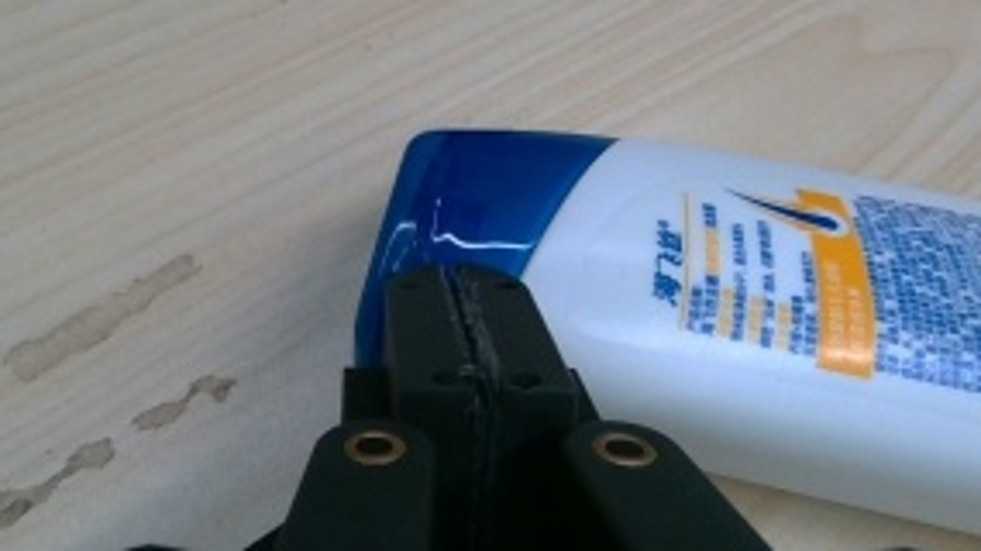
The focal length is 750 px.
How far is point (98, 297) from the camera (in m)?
0.146
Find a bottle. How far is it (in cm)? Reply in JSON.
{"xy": [845, 325], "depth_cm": 10.6}
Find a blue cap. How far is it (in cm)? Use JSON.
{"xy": [483, 180], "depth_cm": 10.6}
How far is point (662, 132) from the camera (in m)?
0.170
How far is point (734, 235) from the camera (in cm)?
11.4
